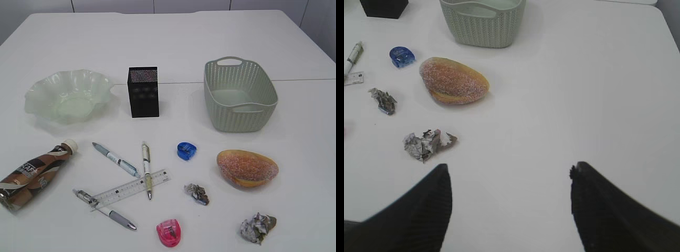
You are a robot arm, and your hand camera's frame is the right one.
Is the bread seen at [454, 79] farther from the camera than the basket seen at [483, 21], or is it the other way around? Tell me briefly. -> The basket is the farther one.
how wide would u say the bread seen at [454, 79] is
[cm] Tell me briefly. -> 6.6 centimeters wide.
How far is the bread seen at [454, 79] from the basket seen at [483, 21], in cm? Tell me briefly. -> It comes to 13.4 centimeters.
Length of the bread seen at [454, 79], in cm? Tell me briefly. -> 10.7 centimeters or so.
